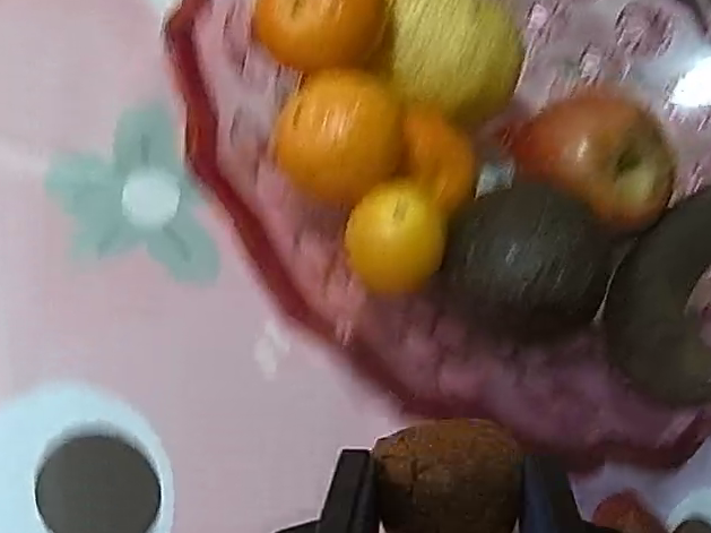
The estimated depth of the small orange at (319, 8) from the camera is 0.202 m.
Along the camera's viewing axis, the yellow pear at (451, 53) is 0.230 m out.
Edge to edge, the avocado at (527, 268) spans 0.051 m.
